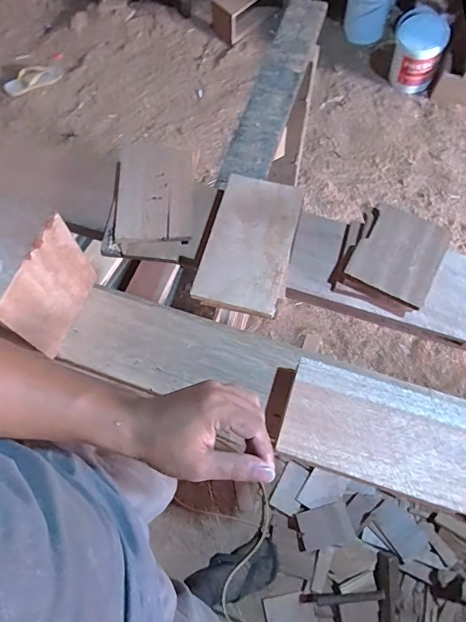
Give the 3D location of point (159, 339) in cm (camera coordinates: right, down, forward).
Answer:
(-9.6, 3.7, 55.0)

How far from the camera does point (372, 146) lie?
1.56 m

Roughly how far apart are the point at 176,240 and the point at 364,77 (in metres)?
1.42

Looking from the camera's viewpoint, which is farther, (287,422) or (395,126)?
(395,126)

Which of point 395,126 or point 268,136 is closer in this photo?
point 268,136

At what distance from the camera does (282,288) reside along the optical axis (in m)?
0.56

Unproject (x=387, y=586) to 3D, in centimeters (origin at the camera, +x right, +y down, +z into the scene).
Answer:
(38.9, 69.2, 105.6)

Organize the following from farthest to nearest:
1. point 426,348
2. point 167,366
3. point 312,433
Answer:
point 426,348 → point 167,366 → point 312,433

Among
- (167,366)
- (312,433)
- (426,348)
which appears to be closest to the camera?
(312,433)

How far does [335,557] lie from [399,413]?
32.97 inches

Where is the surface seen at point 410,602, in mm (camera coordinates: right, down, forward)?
(446, 733, 1056)

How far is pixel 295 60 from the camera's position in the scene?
2.545 ft

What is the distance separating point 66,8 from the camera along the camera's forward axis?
190.1cm

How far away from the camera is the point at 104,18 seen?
1.80 metres

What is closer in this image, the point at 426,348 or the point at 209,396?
the point at 209,396

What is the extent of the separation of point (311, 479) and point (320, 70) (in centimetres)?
147.7

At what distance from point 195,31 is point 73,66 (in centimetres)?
53.7

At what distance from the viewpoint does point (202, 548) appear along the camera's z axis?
3.847 feet

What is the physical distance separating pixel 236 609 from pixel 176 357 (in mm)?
932

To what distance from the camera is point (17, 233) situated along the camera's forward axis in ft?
1.45

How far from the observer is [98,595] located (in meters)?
0.29

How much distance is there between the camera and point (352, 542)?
3.627ft

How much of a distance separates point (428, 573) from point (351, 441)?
0.86 metres
